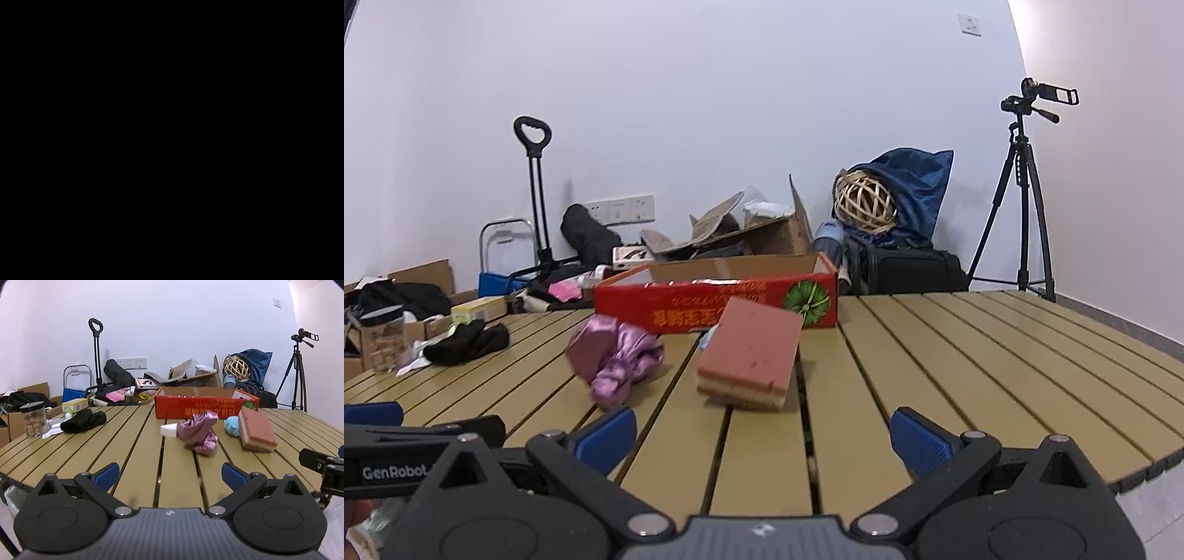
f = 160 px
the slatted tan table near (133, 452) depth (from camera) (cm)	29.8
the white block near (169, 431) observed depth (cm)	36.3
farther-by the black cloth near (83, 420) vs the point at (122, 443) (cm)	5.5
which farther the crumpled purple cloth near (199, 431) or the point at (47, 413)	point at (47, 413)
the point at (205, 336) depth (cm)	109.4
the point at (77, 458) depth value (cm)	26.7
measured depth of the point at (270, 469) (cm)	22.9
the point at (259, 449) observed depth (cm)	28.1
